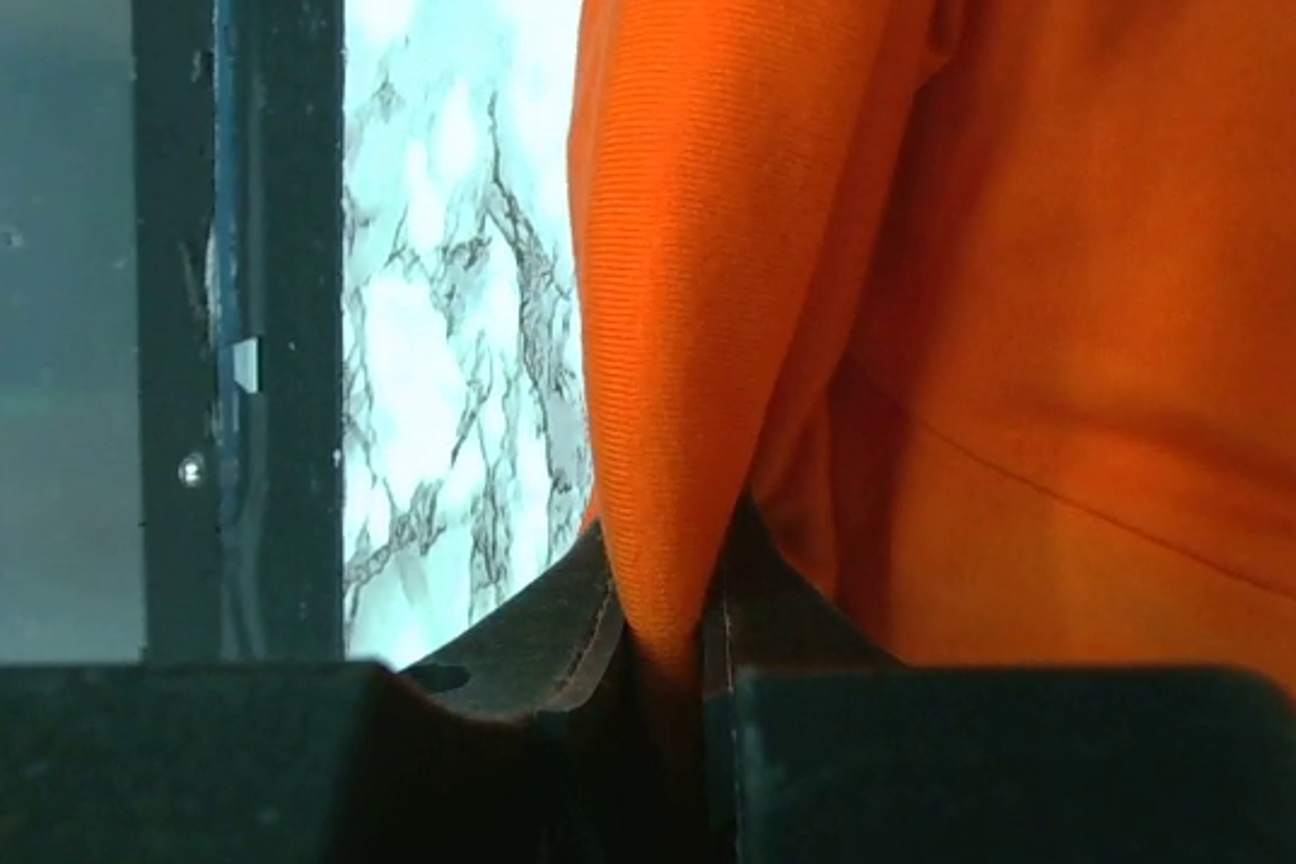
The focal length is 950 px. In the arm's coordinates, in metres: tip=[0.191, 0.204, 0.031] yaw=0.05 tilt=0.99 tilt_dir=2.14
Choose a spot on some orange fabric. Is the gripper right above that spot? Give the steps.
Orange fabric: at (1031, 141)
Where the gripper would land: (729, 491)
Offset right in the picture ≈ 0.052 m
Offset up in the picture ≈ 0.051 m
Picture right, in the arm's axes = (cos(yaw), sin(yaw)) = (cos(0.05), sin(0.05)) = (0.999, 0.050)
Picture up, in the arm's axes = (-sin(yaw), cos(yaw)) = (-0.050, 0.999)
Move = offset right × picture right + offset up × picture up = 0.052 × (0.999, 0.050) + 0.051 × (-0.050, 0.999) = (0.049, 0.054) m
New position = tip + move = (0.191, 0.204) + (0.049, 0.054) = (0.240, 0.258) m
Length of the move = √(0.049² + 0.054²) = 0.073 m
Lined up (within 0.02 m)? 0.073 ≥ 0.02, so no
